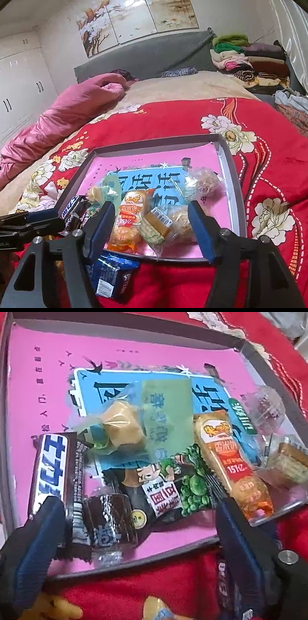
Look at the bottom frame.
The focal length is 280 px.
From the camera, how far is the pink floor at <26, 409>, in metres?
0.178 m
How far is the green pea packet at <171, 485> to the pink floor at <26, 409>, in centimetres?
11.2 cm
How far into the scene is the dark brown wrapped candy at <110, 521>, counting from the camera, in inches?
5.5 in
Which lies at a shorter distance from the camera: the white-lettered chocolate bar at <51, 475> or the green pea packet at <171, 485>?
the white-lettered chocolate bar
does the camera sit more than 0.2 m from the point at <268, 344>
yes
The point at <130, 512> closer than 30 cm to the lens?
yes
